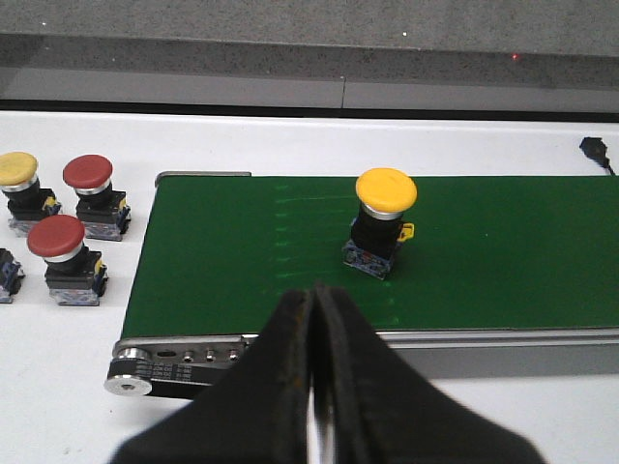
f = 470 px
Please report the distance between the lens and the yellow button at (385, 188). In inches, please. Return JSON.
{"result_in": 11.7}

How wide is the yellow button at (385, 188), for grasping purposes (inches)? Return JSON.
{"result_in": 1.5}

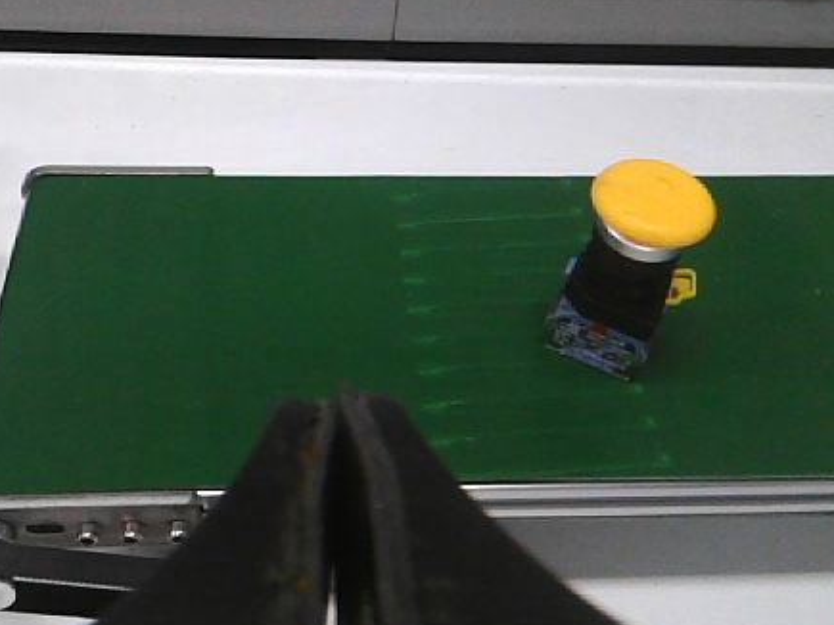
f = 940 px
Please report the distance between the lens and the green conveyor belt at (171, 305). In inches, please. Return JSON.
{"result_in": 13.9}

